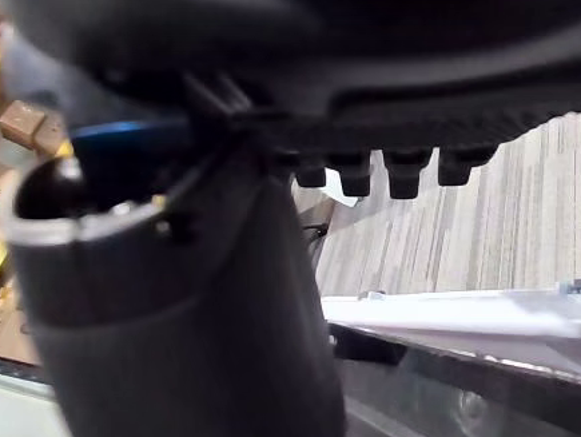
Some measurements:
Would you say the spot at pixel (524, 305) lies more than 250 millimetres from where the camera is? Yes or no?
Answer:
No
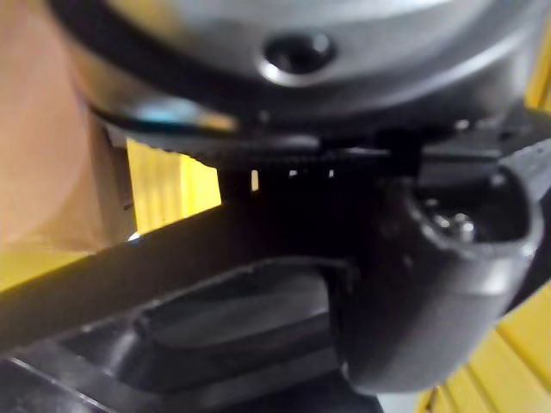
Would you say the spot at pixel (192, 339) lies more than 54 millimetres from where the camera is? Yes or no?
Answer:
Yes
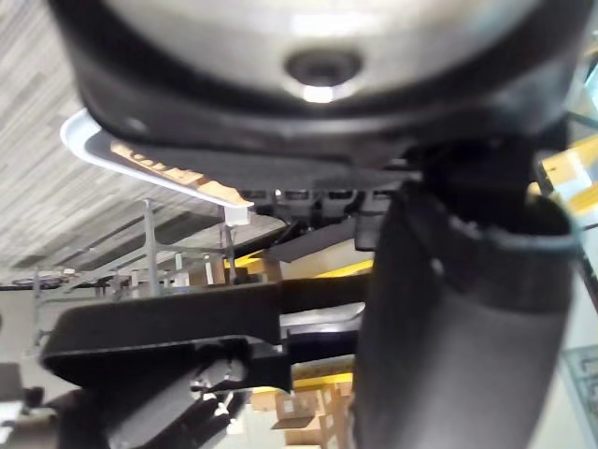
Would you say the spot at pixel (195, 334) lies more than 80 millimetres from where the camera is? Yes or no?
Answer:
Yes
